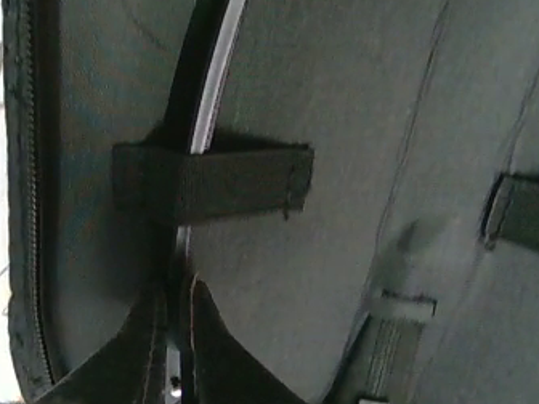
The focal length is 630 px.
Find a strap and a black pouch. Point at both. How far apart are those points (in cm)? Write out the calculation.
Strap: at (175, 188), depth: about 12.8 cm
Black pouch: at (467, 26), depth: about 12.8 cm
Offset across the image: about 6.8 cm
Depth offset = 12.8 - 12.8 = 0.0 cm
Distance = sqrt(offset across the image^2 + depth offset^2) = sqrt(6.8^2 + 0.0^2) = 6.8 cm
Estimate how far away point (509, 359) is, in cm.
16.7
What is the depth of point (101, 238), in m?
0.144
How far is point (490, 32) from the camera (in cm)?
12.9
